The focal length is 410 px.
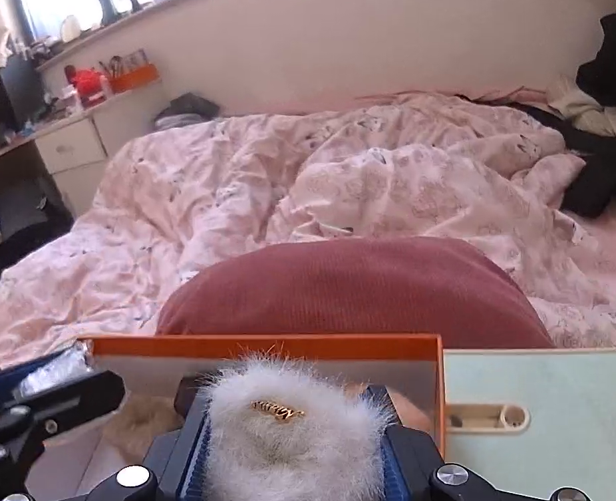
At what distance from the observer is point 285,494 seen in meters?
0.10

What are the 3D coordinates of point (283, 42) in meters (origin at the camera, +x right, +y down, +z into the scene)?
(-0.077, -0.680, 1.219)

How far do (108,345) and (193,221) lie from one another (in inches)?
21.21

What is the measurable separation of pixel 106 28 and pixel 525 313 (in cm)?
164.1

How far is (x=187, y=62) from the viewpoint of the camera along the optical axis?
4.306 ft

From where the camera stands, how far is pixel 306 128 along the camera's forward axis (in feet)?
2.90

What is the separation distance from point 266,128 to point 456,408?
2.677ft

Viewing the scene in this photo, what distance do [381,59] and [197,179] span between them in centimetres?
74.3

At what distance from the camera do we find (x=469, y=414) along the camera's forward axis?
8.55 inches

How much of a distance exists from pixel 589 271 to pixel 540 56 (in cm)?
83.0

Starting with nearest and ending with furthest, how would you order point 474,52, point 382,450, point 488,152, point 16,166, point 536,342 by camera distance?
point 382,450, point 536,342, point 488,152, point 474,52, point 16,166

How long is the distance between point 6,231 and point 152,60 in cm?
85.1

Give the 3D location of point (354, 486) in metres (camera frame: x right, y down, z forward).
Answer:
(0.013, 0.062, 0.096)

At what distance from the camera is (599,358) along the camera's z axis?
8.71 inches

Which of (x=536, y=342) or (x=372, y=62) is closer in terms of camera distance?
(x=536, y=342)

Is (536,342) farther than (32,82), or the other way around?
(32,82)

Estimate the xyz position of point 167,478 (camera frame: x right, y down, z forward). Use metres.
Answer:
(-0.029, 0.047, 0.073)

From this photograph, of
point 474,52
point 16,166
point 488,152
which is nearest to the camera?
point 488,152

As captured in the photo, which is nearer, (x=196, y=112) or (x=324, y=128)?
(x=324, y=128)

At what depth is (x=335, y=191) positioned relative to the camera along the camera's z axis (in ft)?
2.03

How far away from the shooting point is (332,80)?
4.146 feet

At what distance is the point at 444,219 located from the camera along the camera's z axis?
54.8cm

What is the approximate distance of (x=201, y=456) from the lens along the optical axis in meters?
0.09
